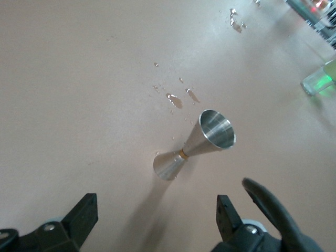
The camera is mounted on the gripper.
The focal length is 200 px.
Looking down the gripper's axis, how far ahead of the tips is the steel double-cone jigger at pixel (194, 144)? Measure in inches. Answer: About 2.4 inches.
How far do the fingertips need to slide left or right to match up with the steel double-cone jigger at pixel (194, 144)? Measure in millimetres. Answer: 37 millimetres to the right, roughly.
